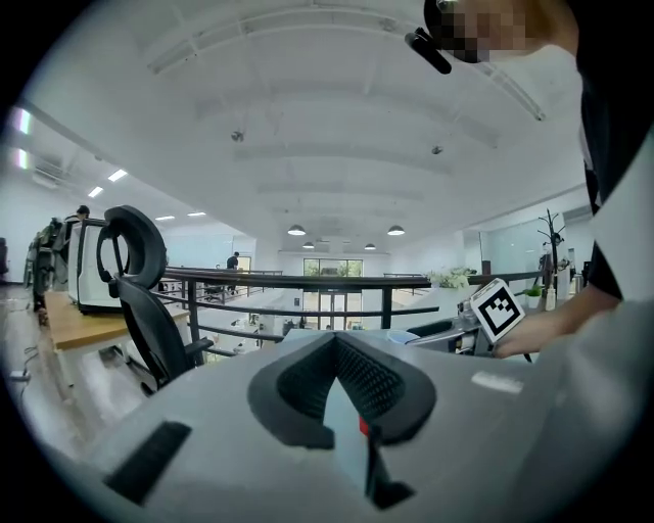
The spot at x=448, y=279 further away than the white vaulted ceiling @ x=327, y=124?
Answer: no
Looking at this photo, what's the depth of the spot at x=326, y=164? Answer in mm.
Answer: The range from the camera to the spot at x=326, y=164 is 3549 mm.
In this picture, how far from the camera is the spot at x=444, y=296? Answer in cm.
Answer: Measured from the camera, the spot at x=444, y=296 is 57.6 cm away.
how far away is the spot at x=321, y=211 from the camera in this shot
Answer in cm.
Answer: The spot at x=321, y=211 sits 562.1 cm from the camera.
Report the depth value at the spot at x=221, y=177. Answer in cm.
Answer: Relative to the camera, the spot at x=221, y=177 sits at a depth of 280.9 cm.
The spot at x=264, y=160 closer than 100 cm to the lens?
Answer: no
